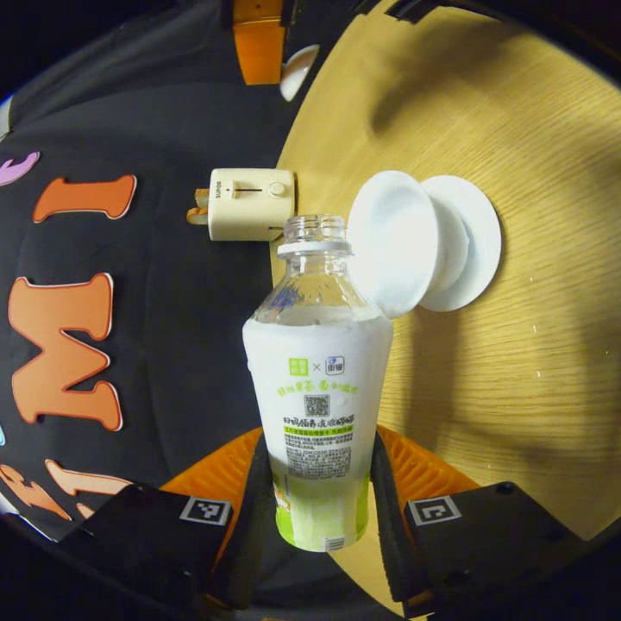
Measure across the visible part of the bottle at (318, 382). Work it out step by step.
Real span ≈ 4.8 cm
Opposite edges: (256, 394), (384, 370)
Span in pixels = √((384 − 256)² + (394 − 370)²) = 130 px
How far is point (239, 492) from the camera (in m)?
0.075
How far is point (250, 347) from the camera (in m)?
0.096
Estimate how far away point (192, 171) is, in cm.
56.8
